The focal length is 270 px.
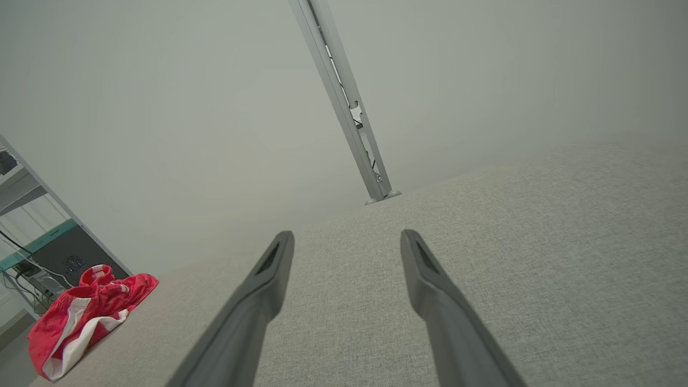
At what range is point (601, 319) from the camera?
0.172m

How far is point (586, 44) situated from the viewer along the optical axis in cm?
52.5

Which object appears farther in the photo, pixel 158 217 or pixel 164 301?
pixel 158 217

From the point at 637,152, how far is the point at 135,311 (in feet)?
2.582

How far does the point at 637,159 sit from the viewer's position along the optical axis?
29.2cm

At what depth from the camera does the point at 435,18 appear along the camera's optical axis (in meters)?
0.543

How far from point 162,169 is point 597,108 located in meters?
1.140

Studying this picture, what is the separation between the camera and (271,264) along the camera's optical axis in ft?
0.294

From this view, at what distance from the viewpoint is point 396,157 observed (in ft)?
2.317

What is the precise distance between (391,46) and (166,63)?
538 millimetres

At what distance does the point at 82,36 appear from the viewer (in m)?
0.613

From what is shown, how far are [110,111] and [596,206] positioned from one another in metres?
1.028

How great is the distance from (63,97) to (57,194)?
0.357 m

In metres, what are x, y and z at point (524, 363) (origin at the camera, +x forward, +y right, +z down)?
(0.169, 0.118, 0.097)

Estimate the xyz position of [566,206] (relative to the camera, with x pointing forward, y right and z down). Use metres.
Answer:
(0.270, 0.231, -0.010)

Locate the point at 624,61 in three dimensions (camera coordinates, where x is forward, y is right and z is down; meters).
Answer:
(0.528, 0.597, -0.328)

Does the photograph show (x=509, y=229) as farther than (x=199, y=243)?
No

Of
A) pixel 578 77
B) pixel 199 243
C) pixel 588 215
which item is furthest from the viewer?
pixel 199 243

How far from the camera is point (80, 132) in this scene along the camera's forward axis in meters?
0.738

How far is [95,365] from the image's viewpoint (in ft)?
1.193

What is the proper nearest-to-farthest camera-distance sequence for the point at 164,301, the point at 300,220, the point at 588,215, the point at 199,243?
the point at 588,215 → the point at 164,301 → the point at 300,220 → the point at 199,243

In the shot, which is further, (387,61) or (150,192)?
(150,192)

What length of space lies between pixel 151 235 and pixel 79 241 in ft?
3.970
